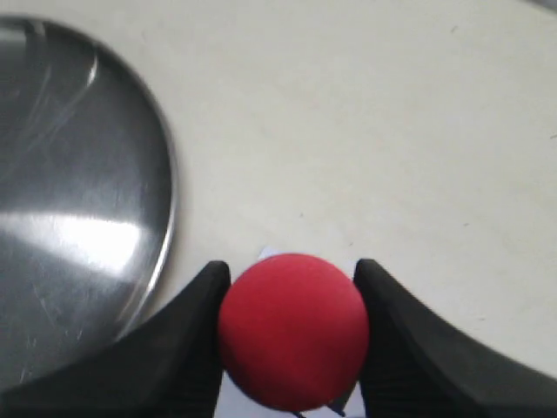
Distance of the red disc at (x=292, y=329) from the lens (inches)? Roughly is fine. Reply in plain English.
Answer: The red disc at (x=292, y=329) lies at roughly 4 inches from the camera.
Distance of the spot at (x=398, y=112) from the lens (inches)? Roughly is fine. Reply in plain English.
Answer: The spot at (x=398, y=112) lies at roughly 11 inches from the camera.
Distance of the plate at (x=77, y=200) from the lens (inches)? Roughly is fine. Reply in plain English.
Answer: The plate at (x=77, y=200) lies at roughly 11 inches from the camera.
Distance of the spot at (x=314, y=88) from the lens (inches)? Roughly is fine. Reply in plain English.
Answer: The spot at (x=314, y=88) lies at roughly 12 inches from the camera.
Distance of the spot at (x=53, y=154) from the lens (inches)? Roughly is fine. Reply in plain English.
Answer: The spot at (x=53, y=154) lies at roughly 11 inches from the camera.
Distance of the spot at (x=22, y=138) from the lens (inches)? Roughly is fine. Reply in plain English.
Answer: The spot at (x=22, y=138) lies at roughly 11 inches from the camera.
